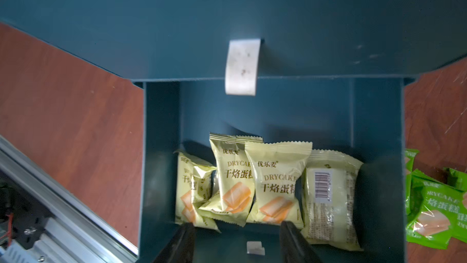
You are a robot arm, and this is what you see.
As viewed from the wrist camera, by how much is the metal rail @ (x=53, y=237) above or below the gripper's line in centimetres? 19.7 cm down
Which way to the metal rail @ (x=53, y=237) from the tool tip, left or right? left
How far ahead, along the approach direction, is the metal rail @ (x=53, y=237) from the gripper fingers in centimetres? 13.1 cm
